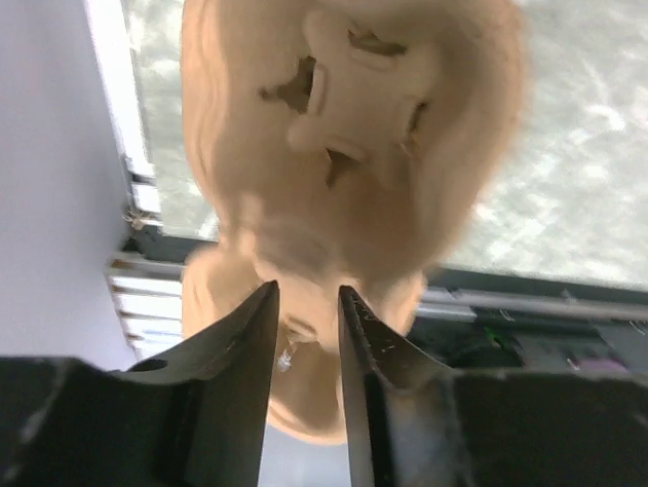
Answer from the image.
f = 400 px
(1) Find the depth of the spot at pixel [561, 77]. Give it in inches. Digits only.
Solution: 8.0
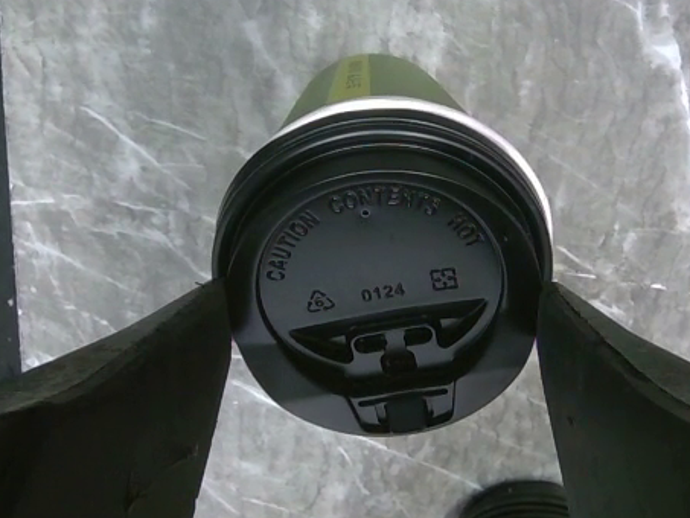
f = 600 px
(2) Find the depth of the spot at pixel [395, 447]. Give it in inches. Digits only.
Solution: 14.1
